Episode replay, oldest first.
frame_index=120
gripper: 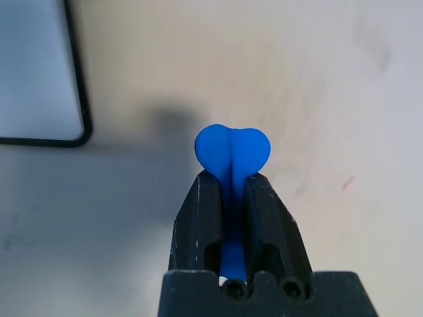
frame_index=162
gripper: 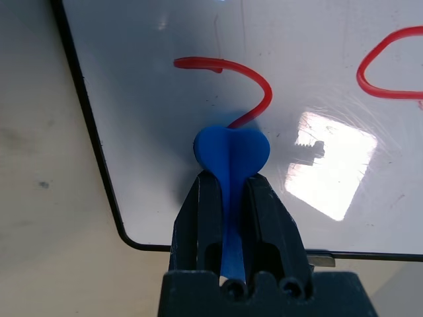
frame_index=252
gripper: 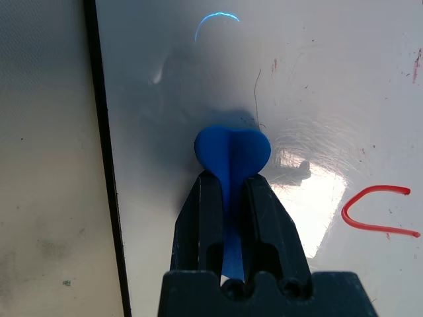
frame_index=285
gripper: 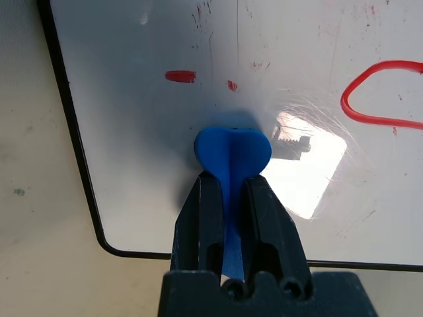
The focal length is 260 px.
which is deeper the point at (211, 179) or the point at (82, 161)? The point at (82, 161)
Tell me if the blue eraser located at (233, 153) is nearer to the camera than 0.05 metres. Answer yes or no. No
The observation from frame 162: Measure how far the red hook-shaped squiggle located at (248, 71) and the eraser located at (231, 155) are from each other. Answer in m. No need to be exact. 0.04 metres
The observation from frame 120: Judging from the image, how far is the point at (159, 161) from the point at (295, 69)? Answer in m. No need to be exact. 0.10 metres
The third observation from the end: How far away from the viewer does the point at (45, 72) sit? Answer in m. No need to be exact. 0.11 metres
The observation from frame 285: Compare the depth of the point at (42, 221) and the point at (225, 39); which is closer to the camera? The point at (225, 39)
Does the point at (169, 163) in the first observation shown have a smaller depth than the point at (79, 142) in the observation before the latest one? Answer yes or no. No
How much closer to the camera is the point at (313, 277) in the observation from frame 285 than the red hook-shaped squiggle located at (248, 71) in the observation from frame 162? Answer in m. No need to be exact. 0.05 metres
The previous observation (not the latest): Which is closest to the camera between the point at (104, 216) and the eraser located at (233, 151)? The eraser located at (233, 151)
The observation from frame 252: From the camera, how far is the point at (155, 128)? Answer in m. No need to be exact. 0.13 metres
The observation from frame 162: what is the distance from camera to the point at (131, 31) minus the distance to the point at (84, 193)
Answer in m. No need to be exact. -0.03 metres
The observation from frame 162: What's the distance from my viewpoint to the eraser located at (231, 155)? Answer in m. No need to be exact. 0.11 metres
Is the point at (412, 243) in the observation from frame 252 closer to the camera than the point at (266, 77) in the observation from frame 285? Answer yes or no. No
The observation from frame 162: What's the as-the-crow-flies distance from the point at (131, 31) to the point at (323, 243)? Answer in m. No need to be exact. 0.15 metres
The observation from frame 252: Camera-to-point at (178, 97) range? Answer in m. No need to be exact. 0.12 metres
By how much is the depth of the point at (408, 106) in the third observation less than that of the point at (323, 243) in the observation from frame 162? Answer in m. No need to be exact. 0.04 metres
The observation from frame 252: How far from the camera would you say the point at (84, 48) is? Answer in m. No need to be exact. 0.11 metres
